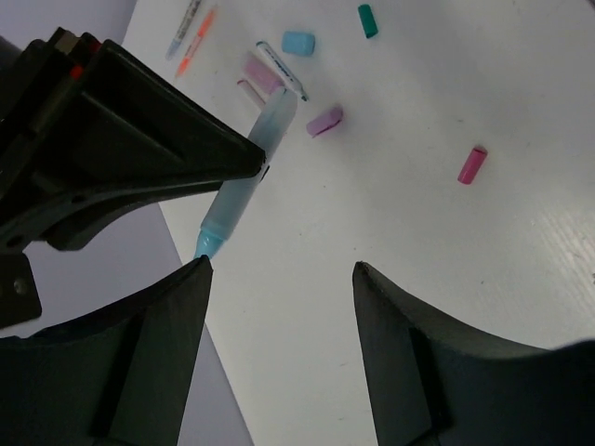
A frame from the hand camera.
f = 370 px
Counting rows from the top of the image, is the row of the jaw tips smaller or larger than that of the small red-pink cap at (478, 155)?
The row number is larger for the jaw tips.

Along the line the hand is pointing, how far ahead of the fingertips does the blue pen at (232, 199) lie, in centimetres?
Close to 3.7cm.

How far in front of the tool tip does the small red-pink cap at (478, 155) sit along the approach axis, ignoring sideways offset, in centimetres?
16.6cm.

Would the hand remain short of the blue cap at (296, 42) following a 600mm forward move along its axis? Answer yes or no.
no

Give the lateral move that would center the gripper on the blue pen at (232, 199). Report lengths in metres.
Close to 0.025m to the left.

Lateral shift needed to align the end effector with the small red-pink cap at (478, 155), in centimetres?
From here, 16.1cm to the right.

